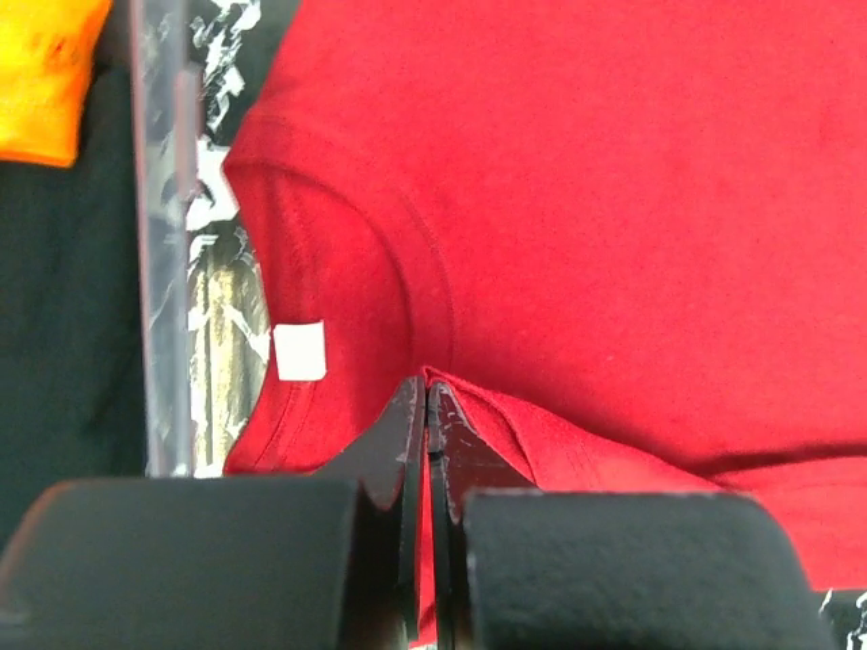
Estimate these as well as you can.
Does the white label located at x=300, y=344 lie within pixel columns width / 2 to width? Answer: no
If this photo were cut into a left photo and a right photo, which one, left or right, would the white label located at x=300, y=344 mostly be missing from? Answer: right
